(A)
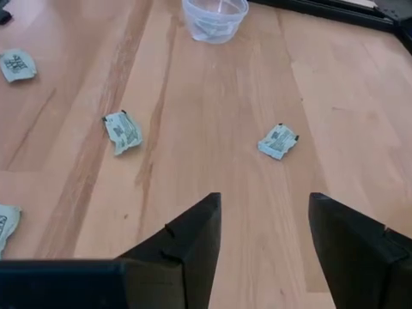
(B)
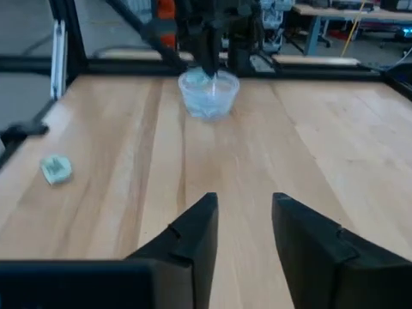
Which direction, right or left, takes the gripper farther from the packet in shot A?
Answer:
left
